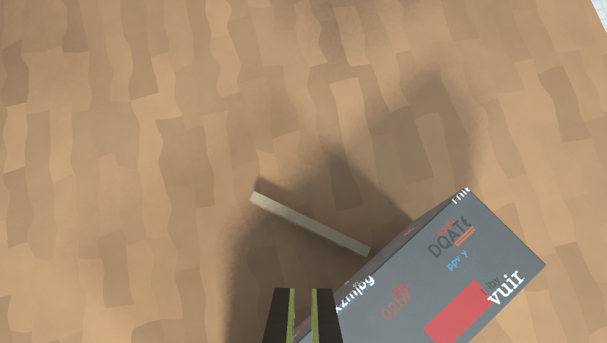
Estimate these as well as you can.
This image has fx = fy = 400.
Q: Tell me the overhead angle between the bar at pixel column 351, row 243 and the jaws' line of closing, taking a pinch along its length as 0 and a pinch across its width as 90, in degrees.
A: 26°.
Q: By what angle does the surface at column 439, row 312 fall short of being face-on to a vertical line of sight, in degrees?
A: 0°.
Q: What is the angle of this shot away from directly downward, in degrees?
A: 15°.
